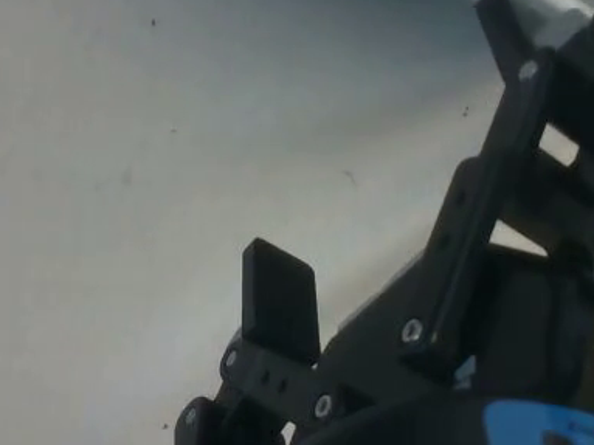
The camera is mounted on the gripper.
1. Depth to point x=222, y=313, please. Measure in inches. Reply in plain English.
Seen from the camera, point x=222, y=313 lies at a depth of 22.4 inches.
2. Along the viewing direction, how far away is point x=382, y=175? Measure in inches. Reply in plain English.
In camera coordinates, point x=382, y=175 has a depth of 22.1 inches.
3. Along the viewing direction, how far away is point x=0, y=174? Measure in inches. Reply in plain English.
The z-distance from the camera to point x=0, y=174 is 20.2 inches.
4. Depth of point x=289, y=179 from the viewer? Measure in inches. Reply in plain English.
From the look of it, point x=289, y=179 is 21.6 inches from the camera.
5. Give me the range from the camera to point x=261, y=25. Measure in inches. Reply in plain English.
The camera is separated from point x=261, y=25 by 20.3 inches.
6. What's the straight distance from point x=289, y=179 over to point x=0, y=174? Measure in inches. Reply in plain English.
Measured point to point, point x=289, y=179 and point x=0, y=174 are 6.4 inches apart.
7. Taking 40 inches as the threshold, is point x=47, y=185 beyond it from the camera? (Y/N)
N
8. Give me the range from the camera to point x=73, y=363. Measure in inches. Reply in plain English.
The depth of point x=73, y=363 is 22.1 inches.
